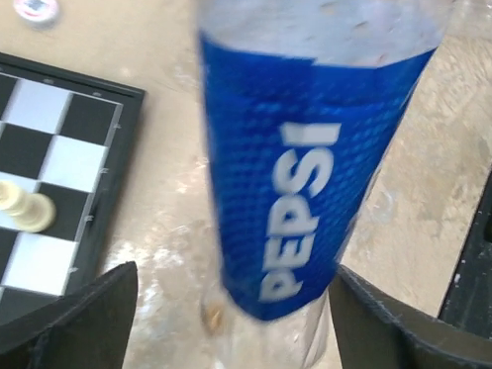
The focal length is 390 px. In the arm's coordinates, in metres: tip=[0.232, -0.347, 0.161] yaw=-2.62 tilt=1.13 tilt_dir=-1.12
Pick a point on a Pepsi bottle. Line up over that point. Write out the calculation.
Pepsi bottle: at (311, 165)
Where the gripper would land: (231, 271)
Gap right in the image ≈ 0.009 m
Gap up in the image ≈ 0.014 m
Image right, in the arm's axes = (cos(yaw), sin(yaw)) = (cos(-2.62), sin(-2.62)) = (-0.867, -0.498)
Image up, in the arm's axes = (-sin(yaw), cos(yaw)) = (0.498, -0.867)
Move = gap right × image right + gap up × image up = 0.009 × (-0.867, -0.498) + 0.014 × (0.498, -0.867) = (-0.001, -0.017) m
New position = tip + move = (0.232, -0.347) + (-0.001, -0.017) = (0.231, -0.364) m
Distance to move = √((-0.001)² + (-0.017)²) = 0.017 m
Already lined up (within 0.02 m)? 0.017 < 0.02, so yes
